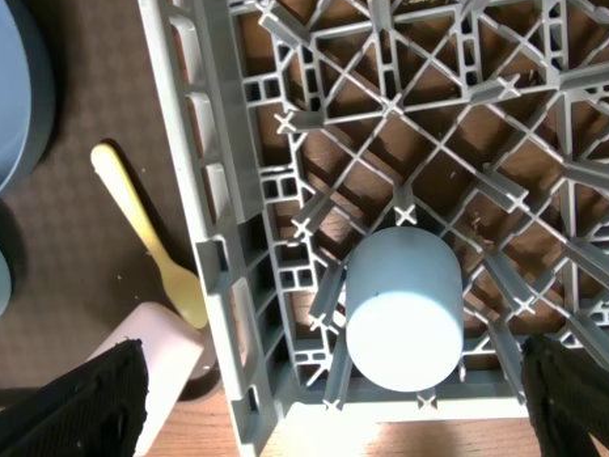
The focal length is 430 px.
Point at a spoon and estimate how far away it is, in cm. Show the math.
Position in the image: (182, 288)
Edge pixels: (93, 149), (206, 324)
Size in pixels = √((206 - 93)² + (324 - 149)²) = 208 px
True size ≈ 16.0 cm
Depth = focal length × true size / size in pixels = 430 × 16.0 / 208 = 33.1 cm
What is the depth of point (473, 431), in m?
0.335
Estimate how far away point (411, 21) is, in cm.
26.3
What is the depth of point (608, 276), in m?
0.218
